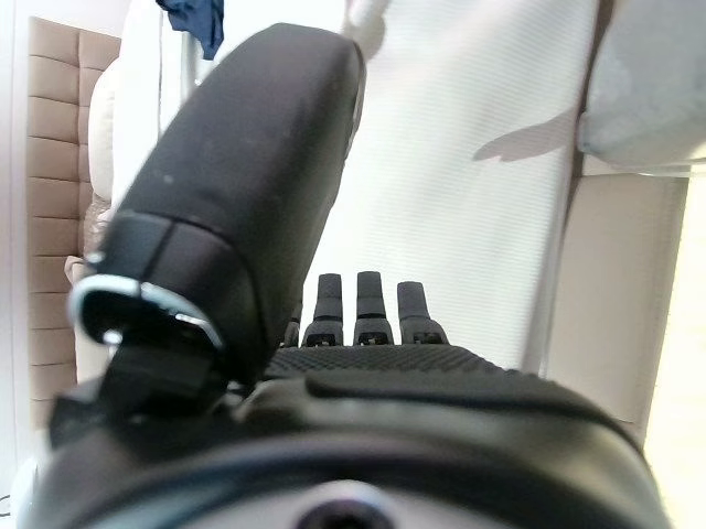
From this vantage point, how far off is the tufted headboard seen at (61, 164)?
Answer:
2.0 meters from the camera.
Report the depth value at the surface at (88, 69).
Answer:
Looks like 2.0 meters.
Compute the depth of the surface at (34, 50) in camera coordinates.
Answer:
The camera is 1.8 meters from the surface at (34, 50).
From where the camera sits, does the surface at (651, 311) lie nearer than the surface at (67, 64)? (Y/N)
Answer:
Y
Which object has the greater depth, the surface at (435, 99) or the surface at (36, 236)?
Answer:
I'd go with the surface at (36, 236).
